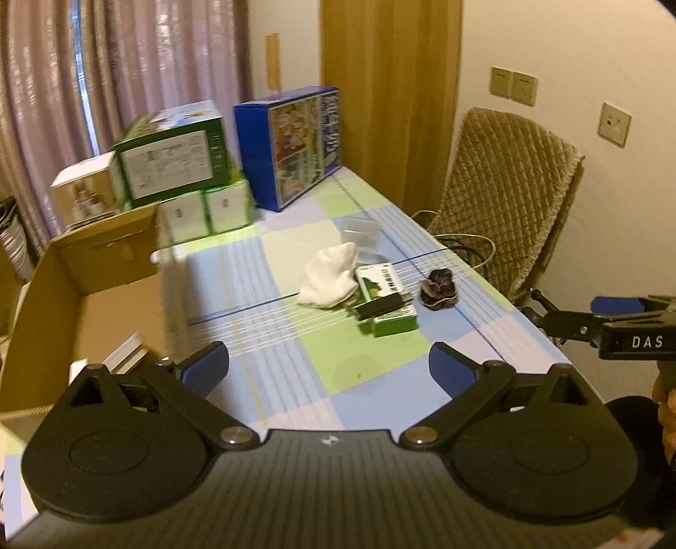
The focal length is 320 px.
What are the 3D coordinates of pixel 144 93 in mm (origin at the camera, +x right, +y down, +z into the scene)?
(-873, -822, 1130)

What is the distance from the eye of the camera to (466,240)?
3.273 ft

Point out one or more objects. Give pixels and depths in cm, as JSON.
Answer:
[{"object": "open brown cardboard box", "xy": [97, 270], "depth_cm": 43.8}, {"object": "desk", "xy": [363, 368], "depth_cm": 36.7}]

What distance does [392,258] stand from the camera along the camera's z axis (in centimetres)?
53.6

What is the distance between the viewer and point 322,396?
337mm

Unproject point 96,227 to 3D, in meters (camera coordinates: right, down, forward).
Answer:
(-0.371, -0.064, 0.400)

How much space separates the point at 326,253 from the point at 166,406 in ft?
1.275

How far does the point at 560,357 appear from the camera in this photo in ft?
1.142

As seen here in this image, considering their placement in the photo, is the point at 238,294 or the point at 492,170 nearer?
the point at 238,294

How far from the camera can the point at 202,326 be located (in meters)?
0.418

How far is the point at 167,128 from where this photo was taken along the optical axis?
450 mm

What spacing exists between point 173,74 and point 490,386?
5.188 ft

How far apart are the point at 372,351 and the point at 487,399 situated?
0.325m

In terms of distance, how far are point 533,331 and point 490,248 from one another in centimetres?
57.6

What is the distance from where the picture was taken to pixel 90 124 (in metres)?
1.047

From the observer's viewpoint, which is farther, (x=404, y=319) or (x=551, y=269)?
(x=551, y=269)

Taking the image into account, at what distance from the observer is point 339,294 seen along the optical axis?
0.432m

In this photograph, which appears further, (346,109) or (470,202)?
(470,202)
